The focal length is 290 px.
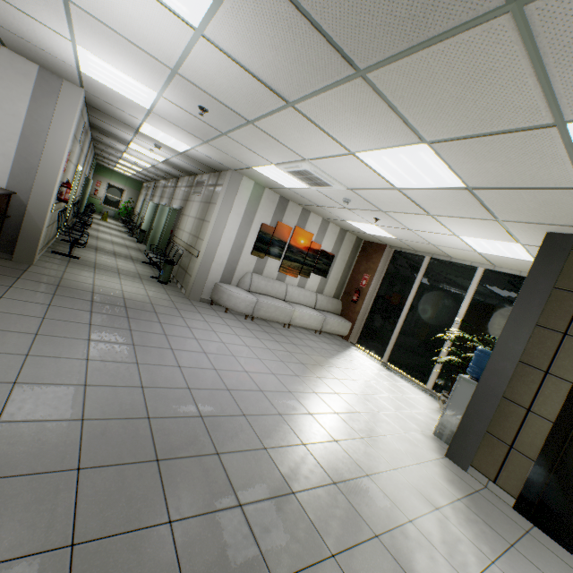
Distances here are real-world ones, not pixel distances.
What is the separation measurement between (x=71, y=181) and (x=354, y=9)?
8623 millimetres

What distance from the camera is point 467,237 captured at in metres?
5.18

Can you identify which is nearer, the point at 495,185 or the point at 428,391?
the point at 495,185

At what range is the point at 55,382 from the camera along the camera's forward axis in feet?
8.49

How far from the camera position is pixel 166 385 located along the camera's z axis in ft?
10.4

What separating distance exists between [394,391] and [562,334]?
10.5 ft

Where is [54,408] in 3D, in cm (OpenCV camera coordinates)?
(-186, 98, 230)

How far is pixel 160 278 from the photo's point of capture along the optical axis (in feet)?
24.9

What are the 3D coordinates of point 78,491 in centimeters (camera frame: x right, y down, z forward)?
(-127, 126, 175)

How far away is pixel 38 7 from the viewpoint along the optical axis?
296 cm

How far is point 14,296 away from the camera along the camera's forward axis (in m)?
3.88

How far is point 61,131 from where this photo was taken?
5.04 meters

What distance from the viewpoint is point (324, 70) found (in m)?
2.29

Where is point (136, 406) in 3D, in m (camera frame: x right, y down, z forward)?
(-1.40, 1.12, 2.68)

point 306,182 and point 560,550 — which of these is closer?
point 560,550

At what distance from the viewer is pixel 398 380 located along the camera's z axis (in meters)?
6.96

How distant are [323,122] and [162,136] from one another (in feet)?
15.1

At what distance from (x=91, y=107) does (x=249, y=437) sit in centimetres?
718

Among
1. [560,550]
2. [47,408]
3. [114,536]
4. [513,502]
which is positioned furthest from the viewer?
[513,502]

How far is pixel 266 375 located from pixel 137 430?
7.27 feet

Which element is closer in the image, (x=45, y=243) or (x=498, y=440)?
(x=498, y=440)

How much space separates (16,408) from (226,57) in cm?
339

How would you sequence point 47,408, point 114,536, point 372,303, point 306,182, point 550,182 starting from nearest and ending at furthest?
point 114,536, point 47,408, point 550,182, point 306,182, point 372,303
